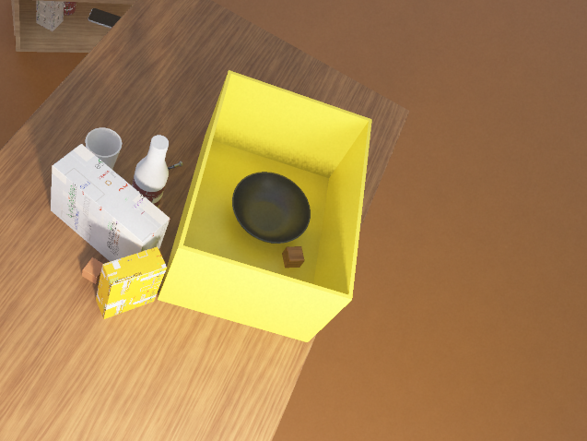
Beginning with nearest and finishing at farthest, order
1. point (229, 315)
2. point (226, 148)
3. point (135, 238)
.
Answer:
point (135, 238)
point (229, 315)
point (226, 148)

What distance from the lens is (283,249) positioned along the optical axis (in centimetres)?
137.3

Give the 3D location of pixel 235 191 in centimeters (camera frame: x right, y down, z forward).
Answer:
(-11.8, -5.9, 135.0)

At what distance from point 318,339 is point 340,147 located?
89.7cm

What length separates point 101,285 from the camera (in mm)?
1120

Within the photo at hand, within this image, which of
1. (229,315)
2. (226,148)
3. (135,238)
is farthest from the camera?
(226,148)

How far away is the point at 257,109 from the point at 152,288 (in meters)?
0.425

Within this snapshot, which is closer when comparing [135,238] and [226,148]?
[135,238]

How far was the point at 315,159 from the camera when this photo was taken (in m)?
1.450

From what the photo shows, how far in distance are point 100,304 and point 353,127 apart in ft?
1.964

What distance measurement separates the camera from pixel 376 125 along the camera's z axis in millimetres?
1632

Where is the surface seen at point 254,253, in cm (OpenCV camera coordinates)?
(-7.9, 6.6, 134.7)

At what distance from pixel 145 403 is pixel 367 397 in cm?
108.7

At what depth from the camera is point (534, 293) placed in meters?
2.502

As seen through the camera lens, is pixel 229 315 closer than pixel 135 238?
No

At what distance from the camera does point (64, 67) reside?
7.574ft

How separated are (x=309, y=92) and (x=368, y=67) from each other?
4.162ft

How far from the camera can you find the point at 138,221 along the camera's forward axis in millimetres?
1122

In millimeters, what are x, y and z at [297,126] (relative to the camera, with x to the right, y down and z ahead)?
(8, -193, 1369)

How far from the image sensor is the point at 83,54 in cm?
236.2

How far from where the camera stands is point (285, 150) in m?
1.441

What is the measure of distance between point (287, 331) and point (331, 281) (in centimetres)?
12.9
